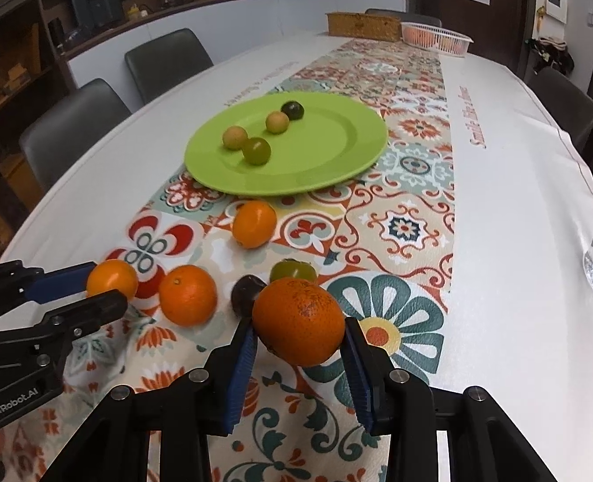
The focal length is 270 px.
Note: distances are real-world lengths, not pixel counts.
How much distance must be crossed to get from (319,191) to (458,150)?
185 mm

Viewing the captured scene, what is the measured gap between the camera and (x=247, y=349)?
96 mm

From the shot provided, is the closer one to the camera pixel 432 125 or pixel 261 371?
pixel 261 371

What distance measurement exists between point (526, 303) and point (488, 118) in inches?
13.29

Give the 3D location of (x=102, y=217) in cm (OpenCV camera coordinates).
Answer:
(-22.4, -2.9, 25.7)

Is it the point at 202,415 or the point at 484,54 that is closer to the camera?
the point at 202,415

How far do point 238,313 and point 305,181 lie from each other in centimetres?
11.7

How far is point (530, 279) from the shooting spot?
0.159 metres

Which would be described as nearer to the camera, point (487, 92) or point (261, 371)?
point (261, 371)

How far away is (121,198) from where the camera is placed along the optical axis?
0.900 feet

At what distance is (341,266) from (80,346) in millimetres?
224

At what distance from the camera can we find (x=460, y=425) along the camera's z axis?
0.055 meters

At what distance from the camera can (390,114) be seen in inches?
12.95

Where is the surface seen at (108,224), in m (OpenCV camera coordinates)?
(-0.207, -0.020, 0.247)

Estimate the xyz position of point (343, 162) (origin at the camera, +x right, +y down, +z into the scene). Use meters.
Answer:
(0.042, -0.070, 0.236)

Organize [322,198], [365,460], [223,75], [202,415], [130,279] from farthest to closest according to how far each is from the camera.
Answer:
[223,75] → [322,198] → [130,279] → [365,460] → [202,415]

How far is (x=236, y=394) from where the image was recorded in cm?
7.4

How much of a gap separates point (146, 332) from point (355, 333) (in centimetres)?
15.0

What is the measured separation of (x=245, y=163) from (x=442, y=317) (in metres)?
0.226

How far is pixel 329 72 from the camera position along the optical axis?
466 millimetres

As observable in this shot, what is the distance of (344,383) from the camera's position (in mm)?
137

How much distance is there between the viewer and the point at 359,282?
0.583 feet

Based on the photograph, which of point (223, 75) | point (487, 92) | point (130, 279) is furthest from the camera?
point (223, 75)
